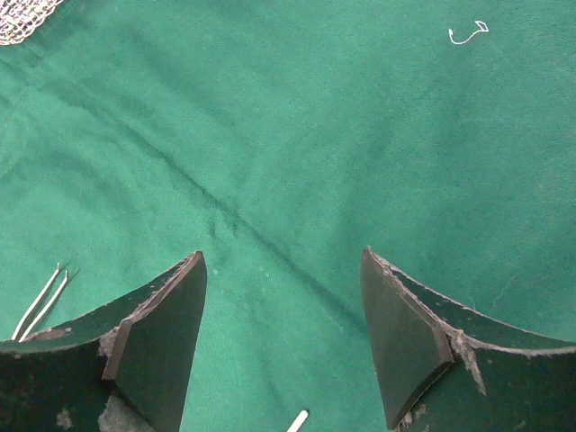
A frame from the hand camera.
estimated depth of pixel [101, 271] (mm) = 248
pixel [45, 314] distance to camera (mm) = 256
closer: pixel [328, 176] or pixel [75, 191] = pixel [328, 176]
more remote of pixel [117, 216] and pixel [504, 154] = pixel [117, 216]
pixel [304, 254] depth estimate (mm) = 220
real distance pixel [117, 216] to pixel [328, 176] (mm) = 136
